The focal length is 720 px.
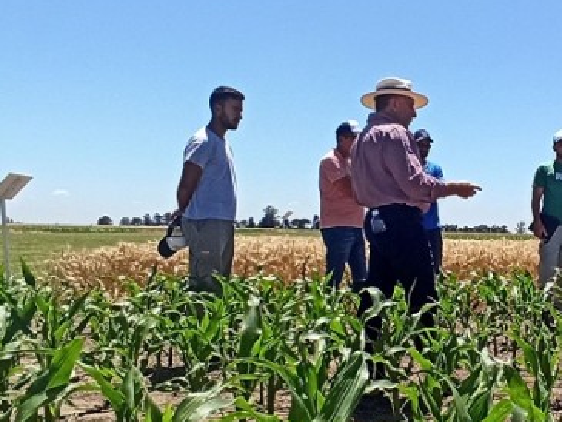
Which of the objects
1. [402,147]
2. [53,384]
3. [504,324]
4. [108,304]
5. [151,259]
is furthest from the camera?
[151,259]

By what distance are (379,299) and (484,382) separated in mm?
1940

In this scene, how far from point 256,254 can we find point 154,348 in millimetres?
8231

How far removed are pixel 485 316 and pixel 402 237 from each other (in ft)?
9.53

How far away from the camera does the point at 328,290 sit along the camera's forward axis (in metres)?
5.79

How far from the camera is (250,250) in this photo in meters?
14.7

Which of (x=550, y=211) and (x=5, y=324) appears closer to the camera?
(x=5, y=324)

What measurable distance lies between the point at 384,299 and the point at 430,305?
2.16 feet

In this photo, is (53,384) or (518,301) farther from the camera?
(518,301)

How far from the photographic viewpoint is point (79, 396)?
518 cm

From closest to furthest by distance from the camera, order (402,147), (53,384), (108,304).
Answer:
(53,384)
(402,147)
(108,304)

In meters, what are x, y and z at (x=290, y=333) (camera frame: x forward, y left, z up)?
(4.38, -0.08, -0.73)

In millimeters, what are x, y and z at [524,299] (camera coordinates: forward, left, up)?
(6428, -2259, -831)

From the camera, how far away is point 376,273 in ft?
16.6

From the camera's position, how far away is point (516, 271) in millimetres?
7530

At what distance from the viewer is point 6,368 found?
3574 millimetres

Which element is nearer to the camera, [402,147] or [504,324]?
[402,147]

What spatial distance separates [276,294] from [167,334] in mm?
1365

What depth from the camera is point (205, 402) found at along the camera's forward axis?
2434mm

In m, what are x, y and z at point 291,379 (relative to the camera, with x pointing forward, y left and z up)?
(2.75, -0.05, -0.63)

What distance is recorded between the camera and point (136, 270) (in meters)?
14.3

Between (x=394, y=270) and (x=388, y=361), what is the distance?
1.18 metres

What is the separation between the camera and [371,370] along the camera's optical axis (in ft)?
15.0
